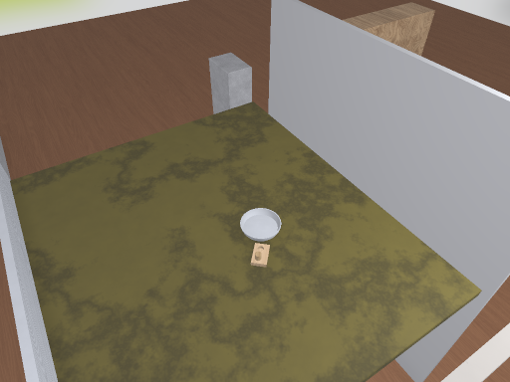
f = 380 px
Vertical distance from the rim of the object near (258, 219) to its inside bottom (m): 0.019 meters
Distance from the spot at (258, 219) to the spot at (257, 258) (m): 0.159 meters
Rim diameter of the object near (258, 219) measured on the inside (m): 0.115 meters
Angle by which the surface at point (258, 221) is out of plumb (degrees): 90°
